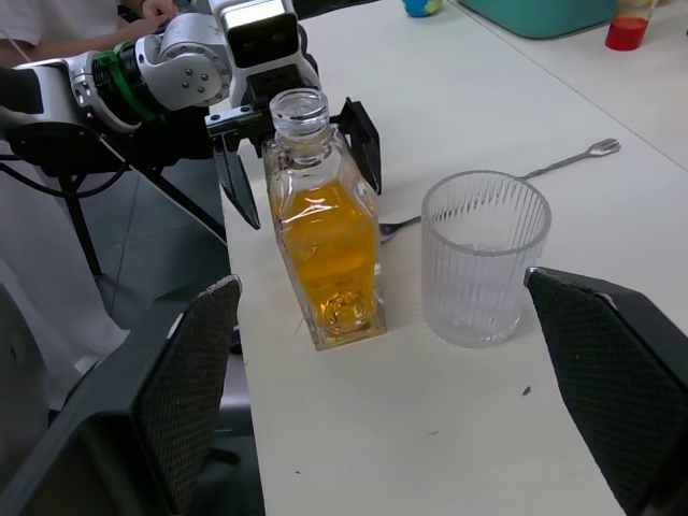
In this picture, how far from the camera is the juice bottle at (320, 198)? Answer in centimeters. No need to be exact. 21
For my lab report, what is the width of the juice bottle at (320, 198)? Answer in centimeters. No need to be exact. 5
